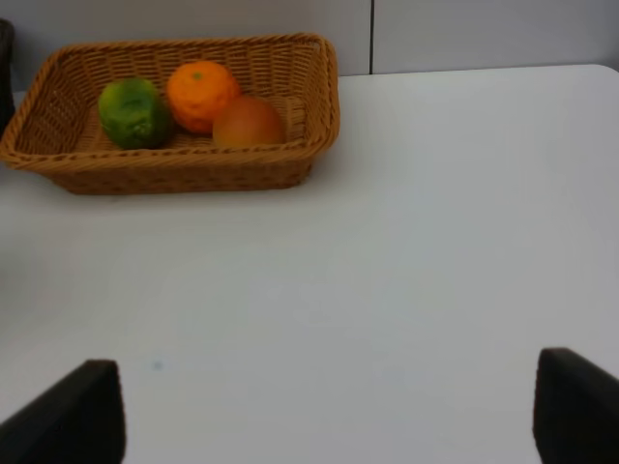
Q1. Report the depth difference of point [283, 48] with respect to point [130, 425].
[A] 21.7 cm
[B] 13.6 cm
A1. A

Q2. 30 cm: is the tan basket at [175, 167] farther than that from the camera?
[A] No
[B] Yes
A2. B

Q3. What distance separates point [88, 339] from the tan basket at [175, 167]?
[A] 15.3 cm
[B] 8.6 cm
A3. A

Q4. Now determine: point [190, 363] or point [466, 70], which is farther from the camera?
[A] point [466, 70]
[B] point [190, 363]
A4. A

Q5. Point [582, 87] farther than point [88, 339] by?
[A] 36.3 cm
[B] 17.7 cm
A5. B

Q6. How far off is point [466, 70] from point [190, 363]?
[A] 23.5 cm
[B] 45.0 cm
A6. B

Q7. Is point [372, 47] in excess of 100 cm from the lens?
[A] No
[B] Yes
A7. A

